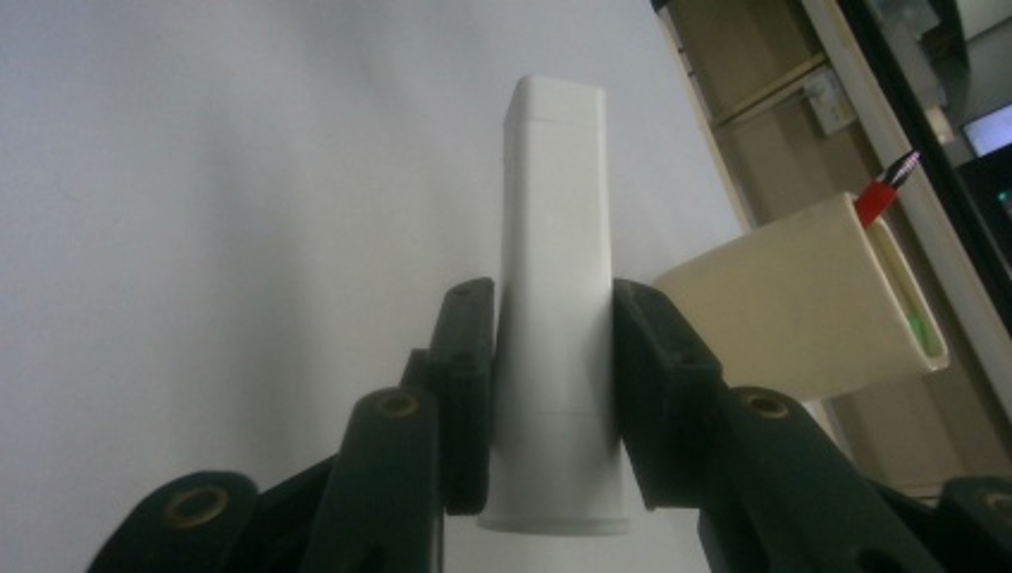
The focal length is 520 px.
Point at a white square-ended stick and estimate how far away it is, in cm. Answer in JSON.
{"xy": [554, 313], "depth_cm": 8.0}
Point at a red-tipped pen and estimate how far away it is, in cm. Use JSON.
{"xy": [886, 194], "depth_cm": 22.0}
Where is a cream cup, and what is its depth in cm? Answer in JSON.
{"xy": [798, 318], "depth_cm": 22.6}
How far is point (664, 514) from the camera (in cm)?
23.8
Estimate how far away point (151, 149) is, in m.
0.14
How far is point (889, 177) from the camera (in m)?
0.22
